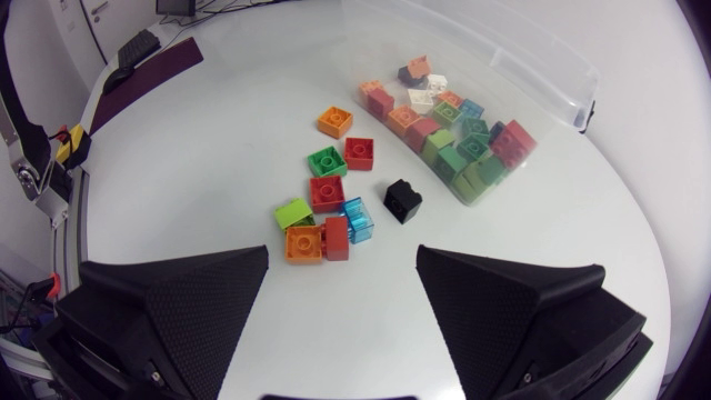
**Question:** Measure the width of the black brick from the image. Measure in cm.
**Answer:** 3.6 cm

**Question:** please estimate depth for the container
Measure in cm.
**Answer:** 21.0 cm

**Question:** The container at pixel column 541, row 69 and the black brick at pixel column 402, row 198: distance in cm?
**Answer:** 23.8 cm

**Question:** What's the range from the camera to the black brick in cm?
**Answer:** 23.2 cm

